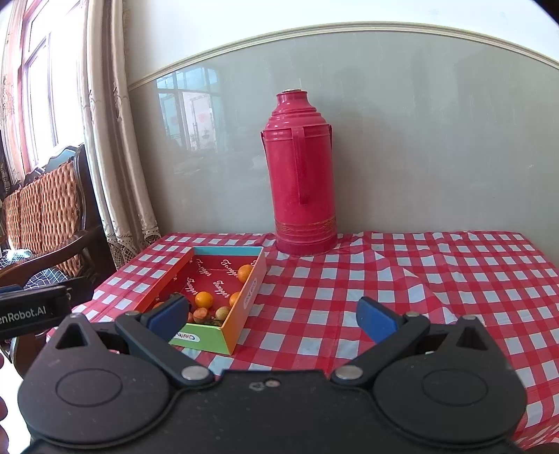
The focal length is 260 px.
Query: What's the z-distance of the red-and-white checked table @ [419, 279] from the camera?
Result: ~16.4 inches.
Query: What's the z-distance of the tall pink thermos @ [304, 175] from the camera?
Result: ~19.8 inches.
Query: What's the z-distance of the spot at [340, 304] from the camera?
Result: ~16.5 inches.
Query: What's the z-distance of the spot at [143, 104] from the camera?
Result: ~28.0 inches.
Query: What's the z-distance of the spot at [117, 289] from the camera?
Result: ~20.6 inches.
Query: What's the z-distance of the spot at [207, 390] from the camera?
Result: ~2.0 inches.
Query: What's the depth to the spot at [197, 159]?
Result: ~29.0 inches.
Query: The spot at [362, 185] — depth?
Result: ~24.9 inches.
